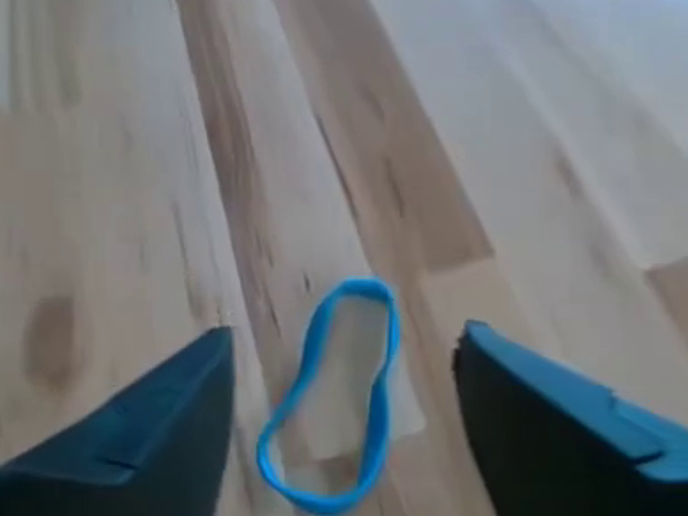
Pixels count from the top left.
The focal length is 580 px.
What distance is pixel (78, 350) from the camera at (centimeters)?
18.0 cm
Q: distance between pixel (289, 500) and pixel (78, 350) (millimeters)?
82 mm
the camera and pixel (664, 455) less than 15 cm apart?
Yes
